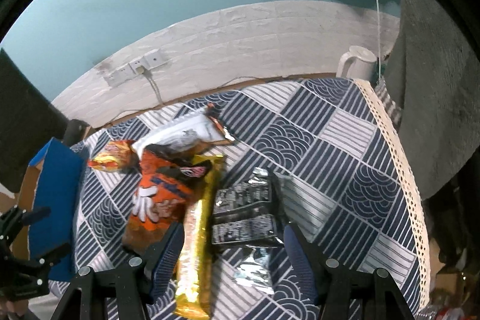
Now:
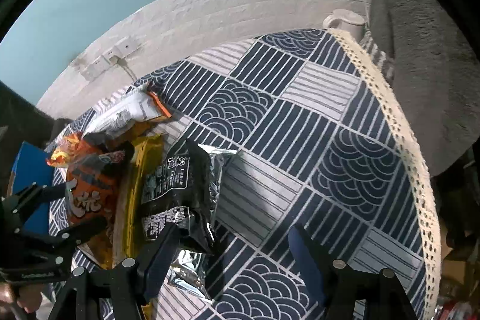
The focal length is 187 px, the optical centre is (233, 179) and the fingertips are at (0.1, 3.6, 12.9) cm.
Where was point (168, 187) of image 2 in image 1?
[254, 200]
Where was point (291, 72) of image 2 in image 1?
[326, 117]
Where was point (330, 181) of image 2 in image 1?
[353, 201]
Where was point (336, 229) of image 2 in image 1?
[356, 234]
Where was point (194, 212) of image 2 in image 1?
[277, 220]
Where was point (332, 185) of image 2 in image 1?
[355, 203]
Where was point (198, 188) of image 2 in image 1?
[277, 202]
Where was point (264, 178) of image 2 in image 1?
[309, 198]
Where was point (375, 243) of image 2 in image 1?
[383, 243]
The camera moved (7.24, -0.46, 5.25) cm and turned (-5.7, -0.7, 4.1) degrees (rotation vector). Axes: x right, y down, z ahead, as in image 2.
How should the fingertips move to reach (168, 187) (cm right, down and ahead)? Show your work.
In image 1: (254, 200)
Lens distortion: small
With the camera's turn undone = (254, 200) rotated by (5.7, 0.7, -4.1) degrees = (257, 180)
Shift in x = 257 - 168 = 89 px
Pixels from centre = 257 - 233 = 24 px
Depth = (focal length * move right - pixels from centre * move ahead) / shift = (187 * 7.24 - 24 * 5.25) / 89 = (1353.88 - 126) / 89 = 1227.88 / 89 = 13.8 cm
Right of the camera ≈ -5.0 cm
Down from the camera ≈ 0.6 cm
From the fingertips = (right, down, depth) - fingertips = (-5.0, 0.6, 13.8) - (0.1, 3.6, 12.9) = (-5.1, -3.0, 0.9) cm
Between the fingers? no
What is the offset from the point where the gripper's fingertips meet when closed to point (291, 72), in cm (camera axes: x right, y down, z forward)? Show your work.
In image 1: (326, 117)
Lens distortion: too large to triangulate
Depth ≈ 19.2 cm
Right of the camera ≈ 7.0 cm
Down from the camera ≈ -12.9 cm
From the fingertips = (right, down, depth) - fingertips = (7.0, -12.9, 19.2) - (0.1, 3.6, 12.9) = (6.9, -16.5, 6.3) cm
Between the fingers? no
